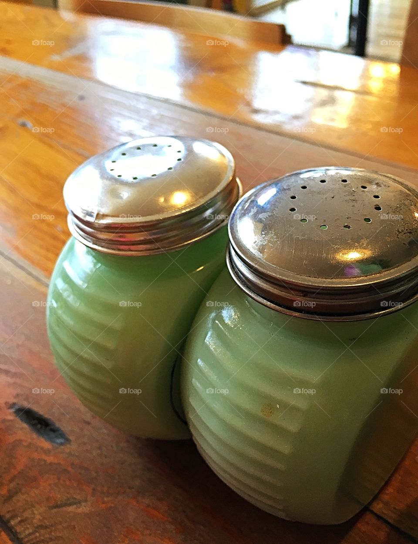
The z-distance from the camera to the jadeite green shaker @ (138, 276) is 23.3cm.
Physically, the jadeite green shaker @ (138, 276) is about 8.9cm in length.
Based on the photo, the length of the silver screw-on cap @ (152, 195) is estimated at 5.1cm.
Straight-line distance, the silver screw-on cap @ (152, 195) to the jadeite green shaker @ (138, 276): 2.6cm.
